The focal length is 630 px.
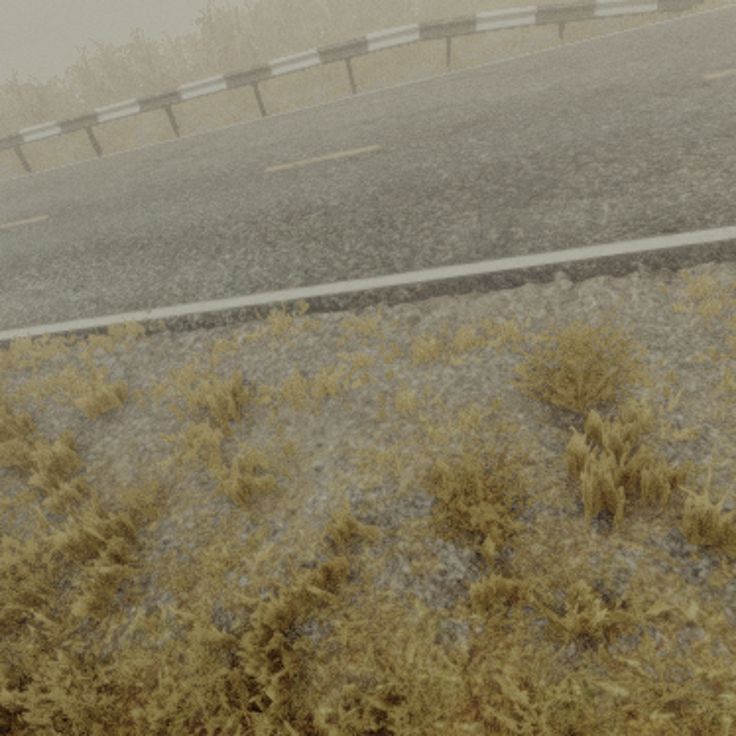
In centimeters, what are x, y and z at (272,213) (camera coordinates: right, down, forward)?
(-126, -200, 820)

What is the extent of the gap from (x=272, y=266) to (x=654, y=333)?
397 centimetres

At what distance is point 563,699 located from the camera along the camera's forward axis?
301 cm

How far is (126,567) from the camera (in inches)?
160

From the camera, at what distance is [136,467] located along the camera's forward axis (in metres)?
5.12

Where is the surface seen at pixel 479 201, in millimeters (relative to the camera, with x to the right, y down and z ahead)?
(1186, -1803, 7077)

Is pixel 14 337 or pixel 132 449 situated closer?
pixel 132 449

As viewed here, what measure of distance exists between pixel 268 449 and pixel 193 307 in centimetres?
260

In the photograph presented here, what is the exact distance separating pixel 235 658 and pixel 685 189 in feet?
18.7

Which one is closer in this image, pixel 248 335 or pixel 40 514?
pixel 40 514

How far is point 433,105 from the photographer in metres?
10.2

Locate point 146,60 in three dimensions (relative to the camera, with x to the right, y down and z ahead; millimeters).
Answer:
(-5948, -8188, 16753)

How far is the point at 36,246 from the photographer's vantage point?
31.1 ft

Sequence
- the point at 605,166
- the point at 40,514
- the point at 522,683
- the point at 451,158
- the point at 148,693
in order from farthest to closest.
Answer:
the point at 451,158, the point at 605,166, the point at 40,514, the point at 148,693, the point at 522,683

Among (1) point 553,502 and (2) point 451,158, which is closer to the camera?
(1) point 553,502

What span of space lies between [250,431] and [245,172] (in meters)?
5.91

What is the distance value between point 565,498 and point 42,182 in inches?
510

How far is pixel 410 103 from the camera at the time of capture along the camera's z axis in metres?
10.6

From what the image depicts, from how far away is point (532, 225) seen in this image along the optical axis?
21.1 ft

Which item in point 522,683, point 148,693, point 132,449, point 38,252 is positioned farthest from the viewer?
point 38,252

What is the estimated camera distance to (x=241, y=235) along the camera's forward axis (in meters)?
7.94

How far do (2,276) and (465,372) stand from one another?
729 centimetres
